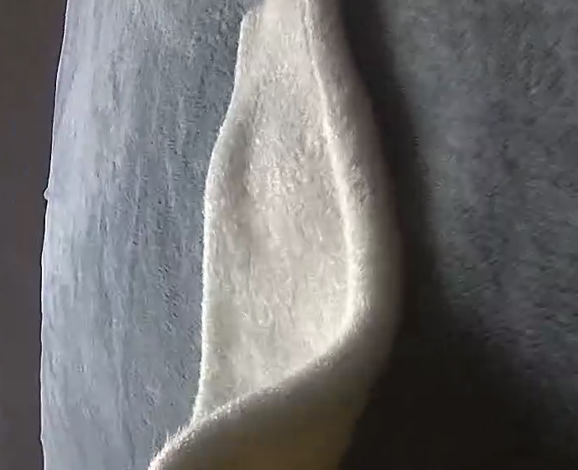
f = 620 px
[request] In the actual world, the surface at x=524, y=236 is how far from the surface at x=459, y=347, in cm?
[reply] 3.2 centimetres
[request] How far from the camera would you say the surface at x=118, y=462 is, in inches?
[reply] 14.0 inches from the camera.
